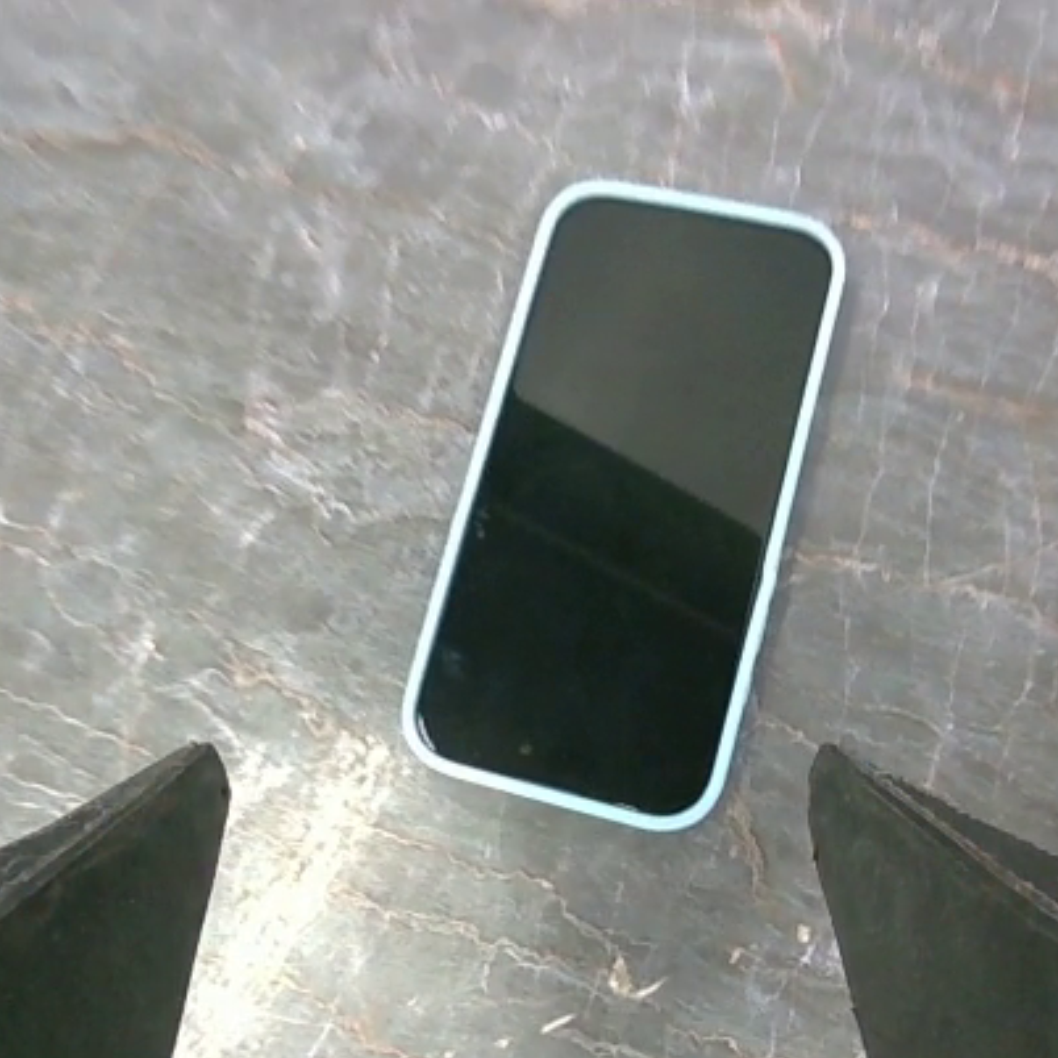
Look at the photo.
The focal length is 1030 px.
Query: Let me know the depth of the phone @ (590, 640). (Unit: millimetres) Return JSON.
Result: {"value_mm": 238}
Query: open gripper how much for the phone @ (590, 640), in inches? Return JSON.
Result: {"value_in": 3.0}
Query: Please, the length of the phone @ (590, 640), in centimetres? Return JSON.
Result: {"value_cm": 15.2}
